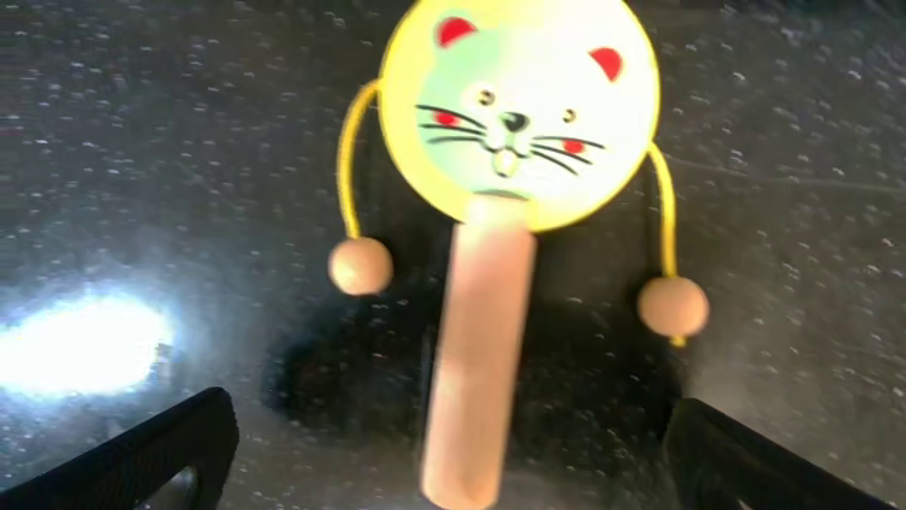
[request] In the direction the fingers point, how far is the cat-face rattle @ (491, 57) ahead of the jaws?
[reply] Approximately 0.7 centimetres.
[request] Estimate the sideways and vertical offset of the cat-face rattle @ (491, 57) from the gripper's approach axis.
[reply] Right by 0.6 centimetres; up by 6.7 centimetres.
